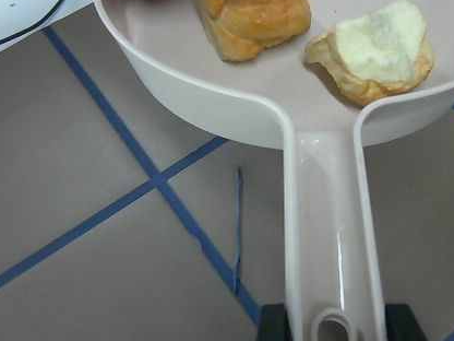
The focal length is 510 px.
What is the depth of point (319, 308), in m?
0.15
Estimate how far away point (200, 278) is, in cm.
37.1
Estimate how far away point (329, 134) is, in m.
0.18
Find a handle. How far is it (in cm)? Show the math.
Location: (332, 271)
Opposite edges: (286, 278), (378, 271)
Apparent size = √((378 - 286)² + (278 - 271)²) = 92 px
True size ≈ 2.6 cm
Distance = focal length × true size / apparent size = 510 × 2.6 / 92 = 14.4 cm
